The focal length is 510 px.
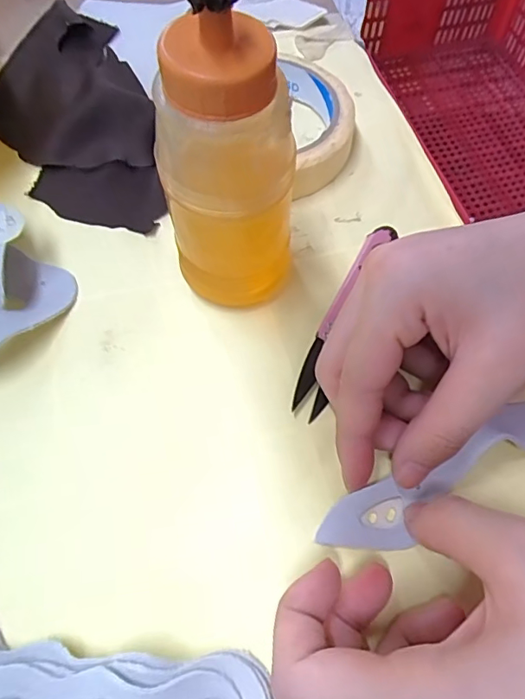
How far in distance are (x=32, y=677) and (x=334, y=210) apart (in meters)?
0.227

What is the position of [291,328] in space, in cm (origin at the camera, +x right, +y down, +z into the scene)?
(1.4, -1.0, 23.0)

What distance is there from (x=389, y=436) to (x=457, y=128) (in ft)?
2.720

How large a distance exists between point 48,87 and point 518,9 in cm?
97.2

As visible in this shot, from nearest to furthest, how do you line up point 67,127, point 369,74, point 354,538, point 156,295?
1. point 354,538
2. point 156,295
3. point 67,127
4. point 369,74

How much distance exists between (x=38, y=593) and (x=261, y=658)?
8.0cm

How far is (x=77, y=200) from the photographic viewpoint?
0.257 m

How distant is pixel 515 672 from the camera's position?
0.123 metres

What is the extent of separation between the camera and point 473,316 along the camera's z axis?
0.541ft

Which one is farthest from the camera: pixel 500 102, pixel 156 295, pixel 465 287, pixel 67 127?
pixel 500 102

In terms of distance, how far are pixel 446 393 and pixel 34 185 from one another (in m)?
0.227

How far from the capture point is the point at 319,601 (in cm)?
16.0

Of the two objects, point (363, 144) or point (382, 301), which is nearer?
point (382, 301)

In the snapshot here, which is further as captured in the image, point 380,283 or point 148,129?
point 148,129

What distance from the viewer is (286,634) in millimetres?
151

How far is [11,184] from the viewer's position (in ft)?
0.877

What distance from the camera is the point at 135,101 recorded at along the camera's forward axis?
0.276 m

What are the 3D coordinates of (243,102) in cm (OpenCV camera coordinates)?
(-0.5, -7.2, 14.4)

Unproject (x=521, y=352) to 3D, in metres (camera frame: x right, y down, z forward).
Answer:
(0.084, 0.001, 0.162)

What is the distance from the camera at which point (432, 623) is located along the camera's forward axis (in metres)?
0.167

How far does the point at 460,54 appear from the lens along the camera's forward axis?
36.98 inches

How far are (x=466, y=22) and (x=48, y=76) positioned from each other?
3.018 ft

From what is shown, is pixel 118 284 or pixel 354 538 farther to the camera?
pixel 118 284
